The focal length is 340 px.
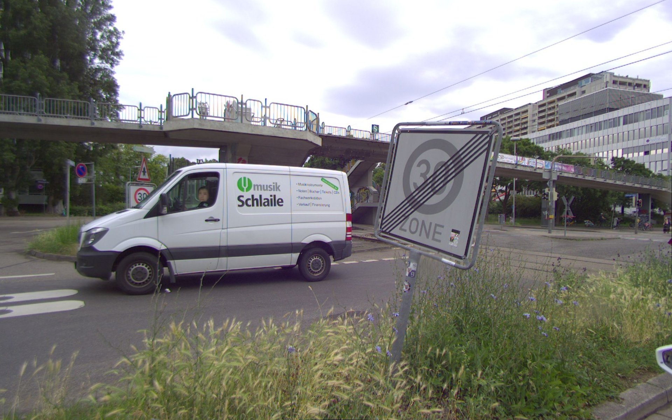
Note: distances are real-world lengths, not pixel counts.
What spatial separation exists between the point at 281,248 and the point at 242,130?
23.0 feet

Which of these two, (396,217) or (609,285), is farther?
(609,285)

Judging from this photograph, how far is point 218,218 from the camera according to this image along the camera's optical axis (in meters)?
6.35

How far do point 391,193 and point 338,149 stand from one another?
2284 centimetres

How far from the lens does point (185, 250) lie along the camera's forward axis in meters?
6.07

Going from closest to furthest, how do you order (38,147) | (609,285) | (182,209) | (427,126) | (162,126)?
(427,126) → (609,285) → (182,209) → (162,126) → (38,147)

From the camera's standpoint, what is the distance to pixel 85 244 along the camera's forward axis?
220 inches

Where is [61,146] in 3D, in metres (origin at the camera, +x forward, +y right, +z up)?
(34.02, -27.40, 6.23)

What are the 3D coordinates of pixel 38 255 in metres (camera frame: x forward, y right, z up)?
(10.17, -8.86, -1.21)

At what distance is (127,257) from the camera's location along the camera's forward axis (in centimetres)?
573

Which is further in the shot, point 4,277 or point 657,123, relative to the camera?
point 657,123

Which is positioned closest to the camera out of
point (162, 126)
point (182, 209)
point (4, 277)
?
point (182, 209)

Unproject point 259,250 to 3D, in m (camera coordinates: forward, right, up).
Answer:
(6.74, -1.55, -0.72)

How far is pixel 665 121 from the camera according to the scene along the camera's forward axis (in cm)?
7426

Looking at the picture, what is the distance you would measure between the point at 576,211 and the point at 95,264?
219ft

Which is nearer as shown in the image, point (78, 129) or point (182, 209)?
point (182, 209)

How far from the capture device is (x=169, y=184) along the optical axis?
19.7ft

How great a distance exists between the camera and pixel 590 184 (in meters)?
43.1

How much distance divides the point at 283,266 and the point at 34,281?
4.81m

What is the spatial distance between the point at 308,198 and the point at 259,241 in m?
1.34

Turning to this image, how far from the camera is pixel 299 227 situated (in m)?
7.11

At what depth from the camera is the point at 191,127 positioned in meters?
12.1

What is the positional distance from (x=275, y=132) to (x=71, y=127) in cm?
1309
